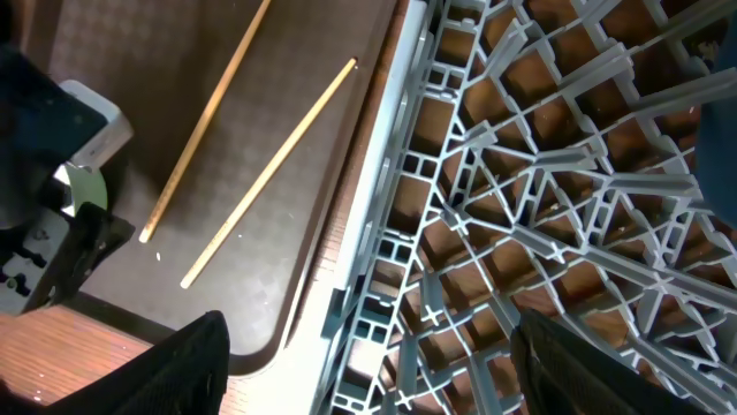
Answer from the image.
nearest to cam (the point at (283, 257)|the point at (669, 397)): the point at (669, 397)
the point at (308, 151) range from camera: 30 cm
the point at (98, 48) depth (from camera): 32 cm
the point at (479, 288) depth: 29 cm
estimated 3D distance, the point at (283, 257) to the point at (479, 288): 16 cm
distance from camera to the point at (341, 83): 29 cm
depth reading for the point at (479, 100): 28 cm
